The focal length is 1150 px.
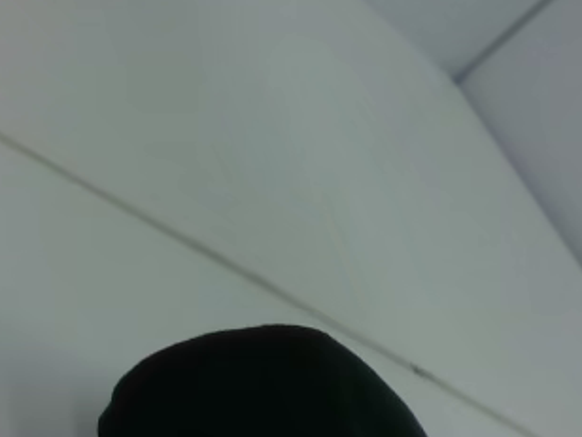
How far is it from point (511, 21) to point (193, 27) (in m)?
0.663

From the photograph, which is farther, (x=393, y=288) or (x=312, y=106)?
(x=312, y=106)

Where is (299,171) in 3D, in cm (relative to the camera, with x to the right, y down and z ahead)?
(0.4, -2.3, 57.0)

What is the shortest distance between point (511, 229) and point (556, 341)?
0.157 metres

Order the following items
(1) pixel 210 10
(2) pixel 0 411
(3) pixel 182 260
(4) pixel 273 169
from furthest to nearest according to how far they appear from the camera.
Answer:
1. (1) pixel 210 10
2. (4) pixel 273 169
3. (3) pixel 182 260
4. (2) pixel 0 411

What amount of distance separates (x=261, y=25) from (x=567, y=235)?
46.1 cm

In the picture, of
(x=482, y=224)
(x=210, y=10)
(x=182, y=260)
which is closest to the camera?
(x=182, y=260)

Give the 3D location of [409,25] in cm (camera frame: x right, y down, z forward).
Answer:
(11.3, -18.7, 115.3)

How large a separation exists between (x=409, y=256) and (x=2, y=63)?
0.302 metres

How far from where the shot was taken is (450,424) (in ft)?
1.612

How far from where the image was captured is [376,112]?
32.01 inches

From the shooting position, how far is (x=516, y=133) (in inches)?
45.17

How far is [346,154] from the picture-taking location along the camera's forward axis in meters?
0.670

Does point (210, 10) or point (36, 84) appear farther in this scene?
point (210, 10)

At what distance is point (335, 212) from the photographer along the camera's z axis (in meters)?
0.569

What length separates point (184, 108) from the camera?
495 millimetres

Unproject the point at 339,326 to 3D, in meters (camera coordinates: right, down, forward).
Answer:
(0.019, 0.043, 0.464)

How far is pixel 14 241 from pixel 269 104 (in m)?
0.318

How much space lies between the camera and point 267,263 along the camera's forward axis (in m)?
0.448

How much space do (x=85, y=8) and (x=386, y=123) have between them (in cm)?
37.0

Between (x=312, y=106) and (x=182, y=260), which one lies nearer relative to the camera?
(x=182, y=260)

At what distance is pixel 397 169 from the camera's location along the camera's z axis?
0.747m

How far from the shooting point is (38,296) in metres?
0.295
